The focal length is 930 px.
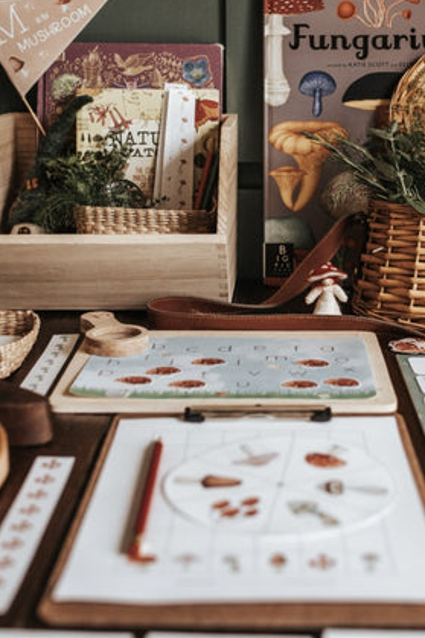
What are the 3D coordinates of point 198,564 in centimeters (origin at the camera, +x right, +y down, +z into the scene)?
(-1, 18, 71)

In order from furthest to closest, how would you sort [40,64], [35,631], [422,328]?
[40,64] → [422,328] → [35,631]

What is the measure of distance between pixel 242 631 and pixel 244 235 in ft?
3.72

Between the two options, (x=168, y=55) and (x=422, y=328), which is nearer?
(x=422, y=328)

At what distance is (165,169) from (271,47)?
0.28 meters

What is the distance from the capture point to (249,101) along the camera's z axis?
5.41ft

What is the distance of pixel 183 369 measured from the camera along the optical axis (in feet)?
3.70

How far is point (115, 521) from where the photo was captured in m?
0.78

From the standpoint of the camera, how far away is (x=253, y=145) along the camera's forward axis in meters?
1.67

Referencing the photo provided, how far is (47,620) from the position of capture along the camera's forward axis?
662mm

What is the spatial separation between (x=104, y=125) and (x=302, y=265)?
45cm

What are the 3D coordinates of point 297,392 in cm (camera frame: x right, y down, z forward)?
(10, 8, 105)

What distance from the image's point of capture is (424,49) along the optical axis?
157 centimetres

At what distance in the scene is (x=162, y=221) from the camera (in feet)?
4.65

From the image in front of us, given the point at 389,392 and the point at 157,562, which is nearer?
the point at 157,562

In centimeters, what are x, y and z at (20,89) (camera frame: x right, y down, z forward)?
(-33, -40, 162)

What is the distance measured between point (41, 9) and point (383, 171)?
694mm

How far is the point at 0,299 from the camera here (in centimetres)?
140

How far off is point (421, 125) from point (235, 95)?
353 mm

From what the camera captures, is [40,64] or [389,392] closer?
[389,392]

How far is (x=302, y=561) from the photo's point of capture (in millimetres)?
710

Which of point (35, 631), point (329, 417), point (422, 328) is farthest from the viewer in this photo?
point (422, 328)

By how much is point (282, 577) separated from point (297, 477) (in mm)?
150
